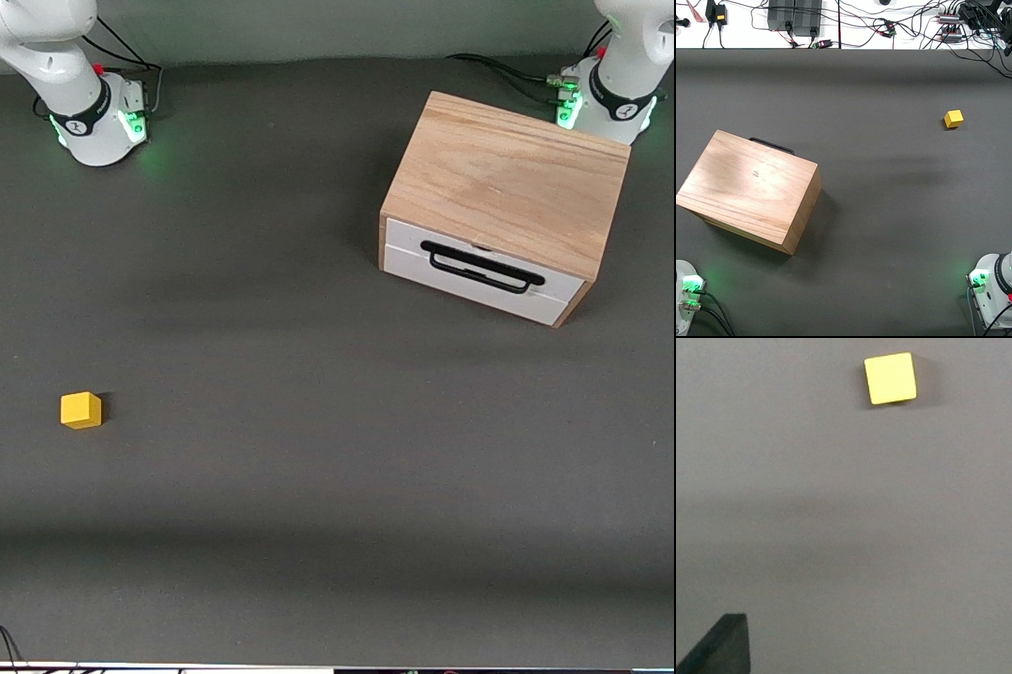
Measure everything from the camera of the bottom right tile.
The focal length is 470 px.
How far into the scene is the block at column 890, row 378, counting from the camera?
50.7 centimeters
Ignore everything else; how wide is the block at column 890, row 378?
5.1 centimeters
